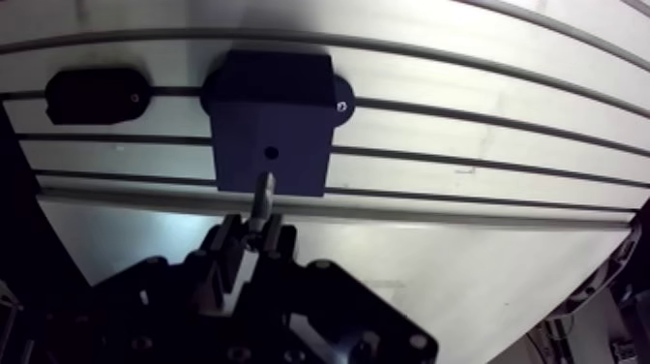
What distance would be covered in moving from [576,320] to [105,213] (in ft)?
10.237

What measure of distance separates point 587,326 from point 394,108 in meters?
3.045

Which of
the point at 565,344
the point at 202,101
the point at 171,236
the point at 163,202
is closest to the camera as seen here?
the point at 202,101

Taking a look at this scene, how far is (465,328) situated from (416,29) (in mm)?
530

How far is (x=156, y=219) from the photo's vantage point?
1.179 ft

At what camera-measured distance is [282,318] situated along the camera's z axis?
0.099 metres

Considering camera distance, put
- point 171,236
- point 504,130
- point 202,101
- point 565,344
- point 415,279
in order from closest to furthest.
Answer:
point 202,101
point 504,130
point 171,236
point 415,279
point 565,344

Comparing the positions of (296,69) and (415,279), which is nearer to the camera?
(296,69)

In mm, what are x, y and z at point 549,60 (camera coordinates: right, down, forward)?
(189, -109, 250)

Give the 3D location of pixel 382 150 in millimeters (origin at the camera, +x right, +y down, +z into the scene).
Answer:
(55, -37, 326)

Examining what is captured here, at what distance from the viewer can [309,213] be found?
14.50 inches

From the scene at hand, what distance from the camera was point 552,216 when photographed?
395 millimetres

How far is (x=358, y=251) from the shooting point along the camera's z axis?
407 millimetres

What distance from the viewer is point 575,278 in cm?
49.0

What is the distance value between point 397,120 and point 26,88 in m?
0.337

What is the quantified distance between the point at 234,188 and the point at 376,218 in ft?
0.566

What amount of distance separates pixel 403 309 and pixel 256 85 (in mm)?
413

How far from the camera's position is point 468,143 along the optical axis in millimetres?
315

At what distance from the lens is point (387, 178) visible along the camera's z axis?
345mm

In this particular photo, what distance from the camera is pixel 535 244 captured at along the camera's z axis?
41.2 cm

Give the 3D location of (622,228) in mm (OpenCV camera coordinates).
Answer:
(443, 54, 410)

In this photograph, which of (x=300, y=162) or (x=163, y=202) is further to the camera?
(x=163, y=202)

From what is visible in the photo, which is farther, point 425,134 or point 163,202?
point 163,202
